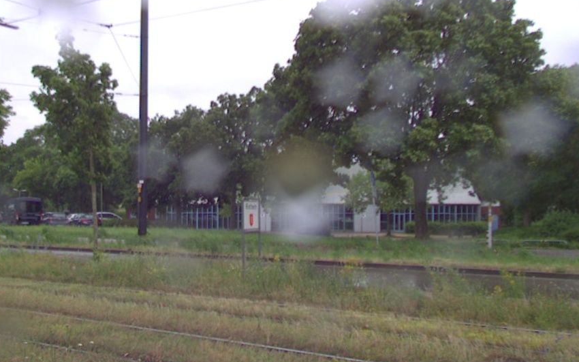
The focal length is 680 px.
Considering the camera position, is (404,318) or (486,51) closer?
(404,318)

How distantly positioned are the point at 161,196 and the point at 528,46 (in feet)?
99.2

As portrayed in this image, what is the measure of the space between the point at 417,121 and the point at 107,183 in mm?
19929

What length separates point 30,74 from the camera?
664 inches

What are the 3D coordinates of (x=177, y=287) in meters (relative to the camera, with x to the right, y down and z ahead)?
(-2.21, 2.03, 13.11)

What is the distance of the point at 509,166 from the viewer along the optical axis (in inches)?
1198

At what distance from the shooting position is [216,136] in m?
44.6

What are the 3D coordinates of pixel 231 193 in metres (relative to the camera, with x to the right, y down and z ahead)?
(-4.52, 0.96, 51.55)

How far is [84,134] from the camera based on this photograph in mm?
16664

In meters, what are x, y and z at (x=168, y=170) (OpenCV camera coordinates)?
(-9.19, -0.75, 50.88)

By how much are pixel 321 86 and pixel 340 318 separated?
2192 centimetres

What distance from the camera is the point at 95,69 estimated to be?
18065mm

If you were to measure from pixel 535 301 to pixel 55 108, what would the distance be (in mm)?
11698

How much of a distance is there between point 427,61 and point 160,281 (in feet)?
59.4

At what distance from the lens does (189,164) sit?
5141 cm

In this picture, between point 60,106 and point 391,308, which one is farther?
point 60,106

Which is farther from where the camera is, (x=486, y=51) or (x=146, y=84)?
(x=146, y=84)

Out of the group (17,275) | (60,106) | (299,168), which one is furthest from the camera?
(299,168)

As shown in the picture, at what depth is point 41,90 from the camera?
59.4 feet

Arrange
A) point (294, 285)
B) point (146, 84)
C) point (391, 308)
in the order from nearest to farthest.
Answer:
point (391, 308) → point (294, 285) → point (146, 84)

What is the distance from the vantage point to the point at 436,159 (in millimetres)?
33770

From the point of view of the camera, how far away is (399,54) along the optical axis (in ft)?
93.5

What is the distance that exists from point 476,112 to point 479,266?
472 inches
